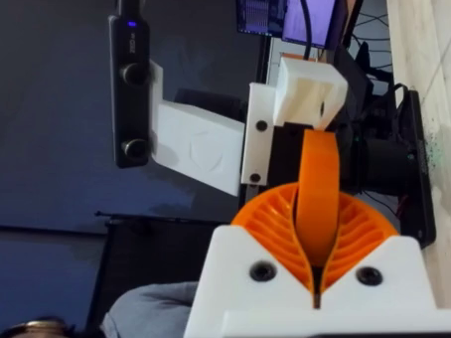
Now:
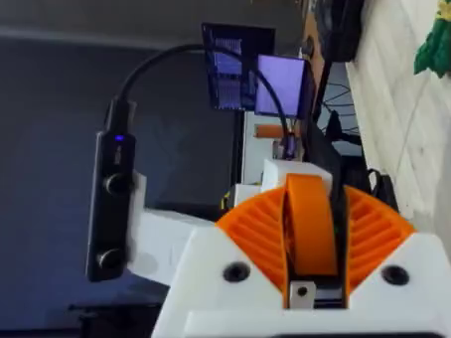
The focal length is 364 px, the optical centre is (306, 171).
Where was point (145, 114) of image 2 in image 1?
[170, 34]
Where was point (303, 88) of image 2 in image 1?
[334, 15]
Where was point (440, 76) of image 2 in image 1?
out of view
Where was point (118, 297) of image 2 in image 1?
[141, 210]
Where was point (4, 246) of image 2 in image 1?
[36, 152]
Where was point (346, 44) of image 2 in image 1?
out of view
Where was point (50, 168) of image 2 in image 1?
[77, 81]
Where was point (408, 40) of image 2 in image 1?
out of view
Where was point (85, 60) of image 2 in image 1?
out of view
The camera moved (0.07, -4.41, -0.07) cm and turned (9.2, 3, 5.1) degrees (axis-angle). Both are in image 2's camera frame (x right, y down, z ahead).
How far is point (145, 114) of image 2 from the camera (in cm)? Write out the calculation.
Match in image 1: (170, 34)
Lens distortion: small
With the camera's turn undone = (170, 34) rotated by (-9.2, -3, -5.1) degrees = (145, 108)
Parallax in y = 108 - 114 = -6 px, too small to triangulate
Estimated depth ~ 248.6 cm
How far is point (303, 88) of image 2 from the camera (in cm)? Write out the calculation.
Match in image 1: (334, 15)
Lens distortion: small
With the camera's turn undone = (334, 15) rotated by (-9.2, -3, -5.1) degrees = (303, 79)
Parallax in y = 79 - 88 = -9 px, too small to triangulate
Estimated depth ~ 172.4 cm
